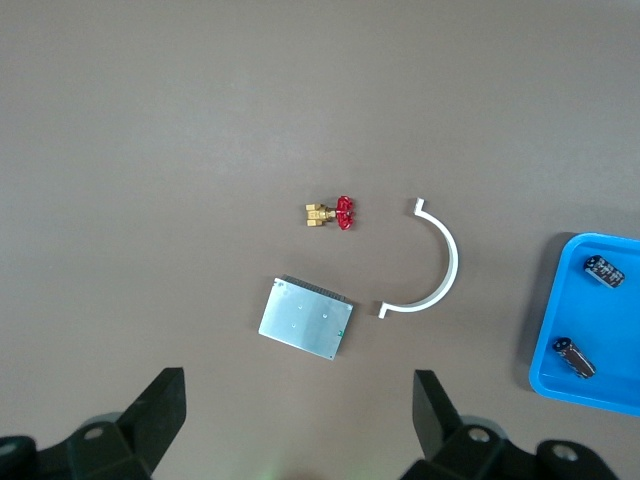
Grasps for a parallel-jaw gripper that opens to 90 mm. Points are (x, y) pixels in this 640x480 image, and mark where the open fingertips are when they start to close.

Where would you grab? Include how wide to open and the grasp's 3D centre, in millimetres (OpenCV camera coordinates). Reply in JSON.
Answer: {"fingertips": [[331, 211], [358, 212]], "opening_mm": 42, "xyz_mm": [34, -50, 609]}

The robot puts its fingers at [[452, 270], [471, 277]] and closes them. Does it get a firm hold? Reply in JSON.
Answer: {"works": false, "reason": "finger_hits_object"}

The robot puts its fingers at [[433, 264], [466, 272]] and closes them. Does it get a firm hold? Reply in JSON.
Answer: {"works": true}

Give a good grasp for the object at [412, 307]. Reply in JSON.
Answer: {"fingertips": [[438, 269], [458, 275]]}

